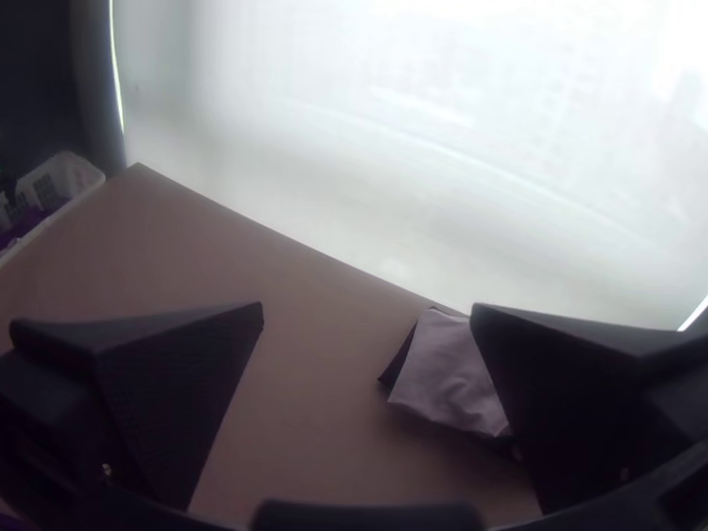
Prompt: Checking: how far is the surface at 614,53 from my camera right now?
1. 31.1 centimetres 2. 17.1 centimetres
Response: 1. 31.1 centimetres

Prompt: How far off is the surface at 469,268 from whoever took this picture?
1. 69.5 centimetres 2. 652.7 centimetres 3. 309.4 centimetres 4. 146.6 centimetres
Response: 1. 69.5 centimetres

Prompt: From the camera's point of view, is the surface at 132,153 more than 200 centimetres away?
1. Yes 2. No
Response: 2. No

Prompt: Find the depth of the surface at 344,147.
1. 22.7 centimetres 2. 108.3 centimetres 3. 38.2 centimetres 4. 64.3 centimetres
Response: 4. 64.3 centimetres

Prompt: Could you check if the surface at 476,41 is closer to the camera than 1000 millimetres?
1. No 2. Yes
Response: 2. Yes

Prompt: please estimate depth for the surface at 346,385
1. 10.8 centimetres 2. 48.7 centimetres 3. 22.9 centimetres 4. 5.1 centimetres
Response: 2. 48.7 centimetres

